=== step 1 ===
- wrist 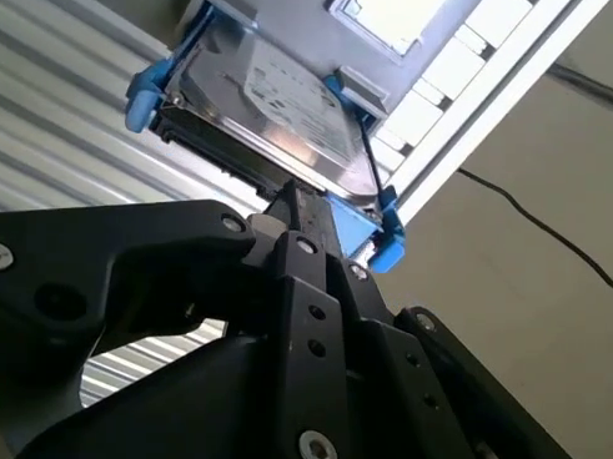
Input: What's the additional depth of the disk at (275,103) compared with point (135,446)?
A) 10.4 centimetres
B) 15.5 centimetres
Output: B
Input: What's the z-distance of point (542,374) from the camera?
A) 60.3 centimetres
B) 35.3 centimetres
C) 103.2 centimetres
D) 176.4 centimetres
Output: D
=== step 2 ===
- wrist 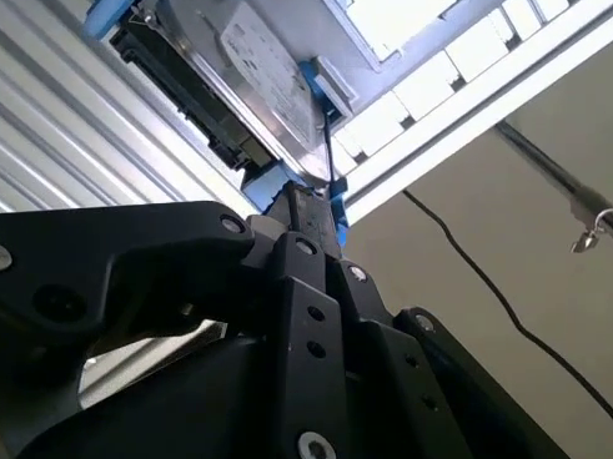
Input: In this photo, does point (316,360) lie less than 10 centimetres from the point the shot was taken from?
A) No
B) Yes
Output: B
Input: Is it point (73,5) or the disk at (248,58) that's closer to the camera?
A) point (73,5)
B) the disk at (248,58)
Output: B
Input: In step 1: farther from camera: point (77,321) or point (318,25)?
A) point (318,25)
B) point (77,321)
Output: A
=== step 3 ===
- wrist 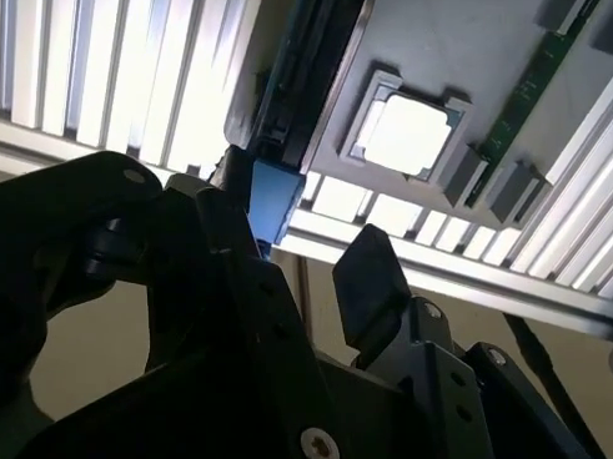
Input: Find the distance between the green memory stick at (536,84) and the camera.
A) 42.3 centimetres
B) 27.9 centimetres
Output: B
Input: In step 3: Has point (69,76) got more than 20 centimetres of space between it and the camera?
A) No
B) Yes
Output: B
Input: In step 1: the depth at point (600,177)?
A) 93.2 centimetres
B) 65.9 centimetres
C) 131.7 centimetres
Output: C
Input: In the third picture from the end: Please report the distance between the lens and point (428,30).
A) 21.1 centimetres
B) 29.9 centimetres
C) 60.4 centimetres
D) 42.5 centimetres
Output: B
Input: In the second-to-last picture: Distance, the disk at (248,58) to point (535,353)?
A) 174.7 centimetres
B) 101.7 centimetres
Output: A
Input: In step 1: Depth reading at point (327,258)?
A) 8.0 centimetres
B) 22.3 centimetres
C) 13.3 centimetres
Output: C
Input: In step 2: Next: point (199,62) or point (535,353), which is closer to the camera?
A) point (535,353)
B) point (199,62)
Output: B
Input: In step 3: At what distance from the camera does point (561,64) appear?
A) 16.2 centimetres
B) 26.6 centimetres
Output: B
